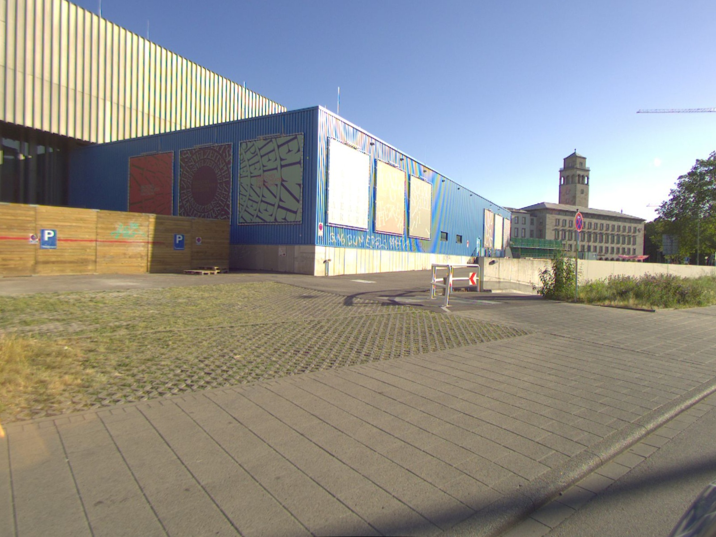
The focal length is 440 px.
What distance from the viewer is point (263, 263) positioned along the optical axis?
23.6 metres

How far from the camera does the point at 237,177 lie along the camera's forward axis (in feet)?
80.8

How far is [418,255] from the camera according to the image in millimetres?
33595

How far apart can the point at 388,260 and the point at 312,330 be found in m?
21.8

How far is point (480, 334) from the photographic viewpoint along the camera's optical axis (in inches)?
313

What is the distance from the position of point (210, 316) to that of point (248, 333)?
186cm

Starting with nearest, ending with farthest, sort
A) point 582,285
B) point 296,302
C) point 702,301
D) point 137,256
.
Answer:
1. point 296,302
2. point 702,301
3. point 582,285
4. point 137,256

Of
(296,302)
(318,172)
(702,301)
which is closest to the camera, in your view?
(296,302)

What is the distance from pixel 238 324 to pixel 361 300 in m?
4.86

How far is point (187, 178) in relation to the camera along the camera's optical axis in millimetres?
26431

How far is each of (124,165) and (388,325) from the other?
27.7 meters

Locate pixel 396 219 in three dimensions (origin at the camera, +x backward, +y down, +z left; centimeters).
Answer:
(-2985, -320, -259)

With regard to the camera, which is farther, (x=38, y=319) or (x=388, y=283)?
(x=388, y=283)

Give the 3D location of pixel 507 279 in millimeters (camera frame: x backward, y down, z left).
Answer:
(-20649, 472, -7002)

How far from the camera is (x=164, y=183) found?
27481 millimetres

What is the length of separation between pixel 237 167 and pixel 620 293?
63.5ft

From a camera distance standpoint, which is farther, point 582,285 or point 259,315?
point 582,285

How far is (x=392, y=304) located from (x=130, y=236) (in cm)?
1299

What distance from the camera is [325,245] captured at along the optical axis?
74.3ft

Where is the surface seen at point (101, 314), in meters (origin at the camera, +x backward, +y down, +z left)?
(-8.23, 0.81, 4.68)

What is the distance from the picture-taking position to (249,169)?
944 inches

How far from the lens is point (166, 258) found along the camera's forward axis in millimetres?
19974
